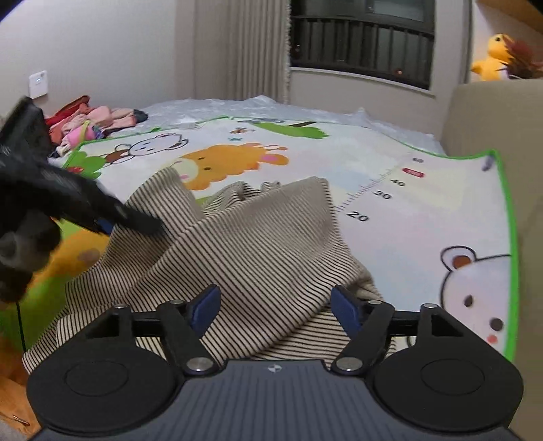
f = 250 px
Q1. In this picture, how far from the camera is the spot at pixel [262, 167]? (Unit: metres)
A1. I'd say 0.494 metres.

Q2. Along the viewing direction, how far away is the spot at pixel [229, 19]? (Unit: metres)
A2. Maybe 1.816 metres.

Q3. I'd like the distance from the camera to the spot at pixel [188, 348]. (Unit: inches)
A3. Roughly 2.4 inches.

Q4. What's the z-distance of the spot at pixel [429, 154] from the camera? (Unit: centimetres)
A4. Somewhere near 62.6 centimetres.

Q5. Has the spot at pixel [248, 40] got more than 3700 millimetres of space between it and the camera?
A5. Nope.

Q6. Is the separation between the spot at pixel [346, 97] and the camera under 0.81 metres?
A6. Nope.

